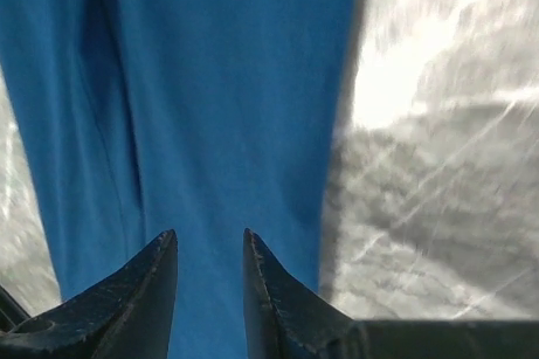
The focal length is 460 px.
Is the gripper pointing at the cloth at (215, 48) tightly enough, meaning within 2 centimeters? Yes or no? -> No
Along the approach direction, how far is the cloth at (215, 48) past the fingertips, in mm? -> 64
